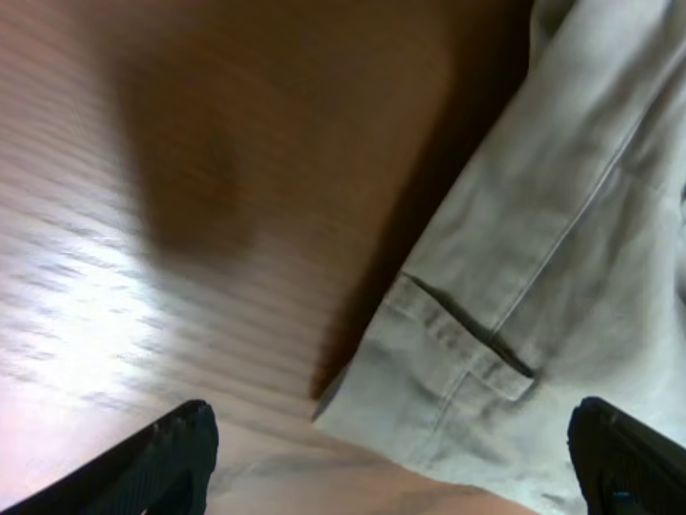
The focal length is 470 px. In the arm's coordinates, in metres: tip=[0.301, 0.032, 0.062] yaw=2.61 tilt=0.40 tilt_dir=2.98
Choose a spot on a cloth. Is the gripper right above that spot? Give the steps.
Cloth: at (630, 251)
Going straight down, the gripper lands at: (313, 294)
Error right in the picture ≈ 0.127 m
Error up in the picture ≈ 0.007 m
Picture right, in the arm's axes = (cos(yaw), sin(yaw)) = (cos(2.61), sin(2.61)) = (-0.862, 0.507)
Picture up, in the arm's axes = (-sin(yaw), cos(yaw)) = (-0.507, -0.862)
Move = error right * picture right + error up * picture up = 0.127 * (-0.862, 0.507) + 0.007 * (-0.507, -0.862) = (-0.113, 0.058) m
New position = tip + move = (0.301, 0.032) + (-0.113, 0.058) = (0.188, 0.090) m
Distance to move = sqrt((-0.113)^2 + 0.058^2) = 0.127 m
Lined up (within 0.02 m)? 0.127 >= 0.02, so no
